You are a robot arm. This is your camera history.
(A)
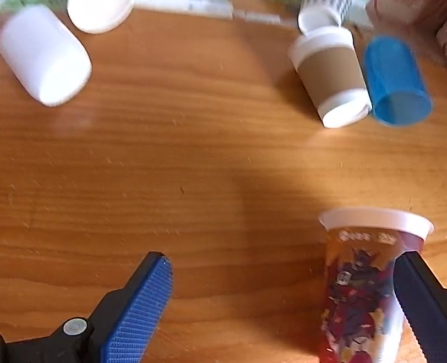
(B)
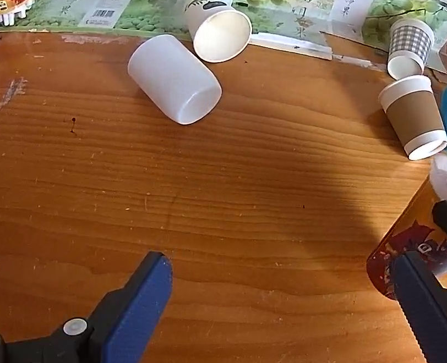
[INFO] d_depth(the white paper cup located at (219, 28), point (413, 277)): 26.5 cm
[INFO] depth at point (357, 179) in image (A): 31.5 cm
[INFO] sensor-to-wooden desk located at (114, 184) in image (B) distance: 31.1 cm
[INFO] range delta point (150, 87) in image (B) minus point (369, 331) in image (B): 6.4 cm
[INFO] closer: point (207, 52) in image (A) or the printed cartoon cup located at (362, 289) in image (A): the printed cartoon cup located at (362, 289) in image (A)
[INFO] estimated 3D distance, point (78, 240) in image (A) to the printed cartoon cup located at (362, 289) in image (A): 20.7 cm
